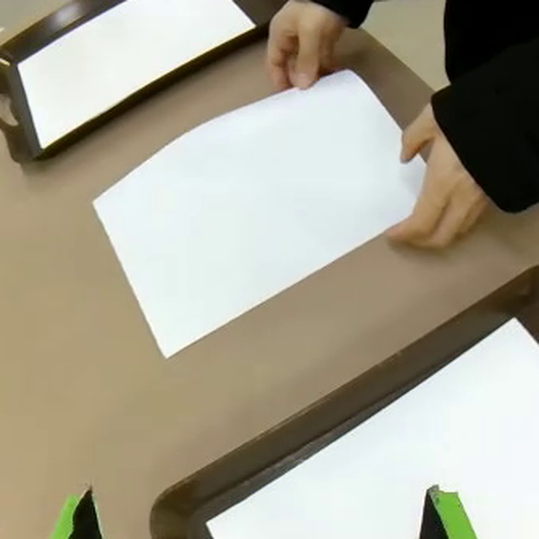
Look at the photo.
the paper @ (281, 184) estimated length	30.7 centimeters
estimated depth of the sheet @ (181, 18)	68.5 centimeters
